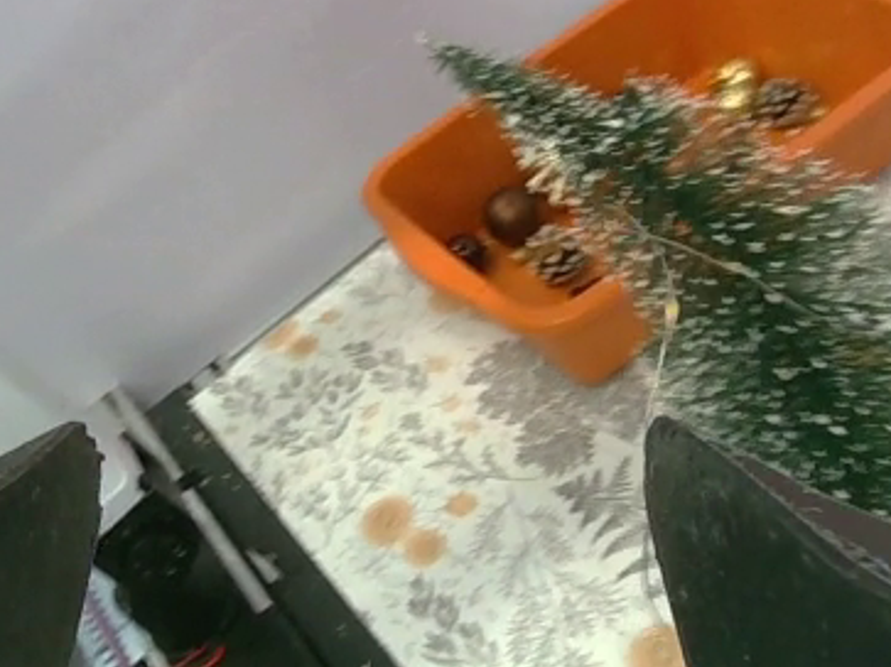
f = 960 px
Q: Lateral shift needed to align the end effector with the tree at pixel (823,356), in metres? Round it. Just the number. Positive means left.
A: -0.13
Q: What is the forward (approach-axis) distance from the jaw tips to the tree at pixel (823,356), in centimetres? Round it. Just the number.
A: 9
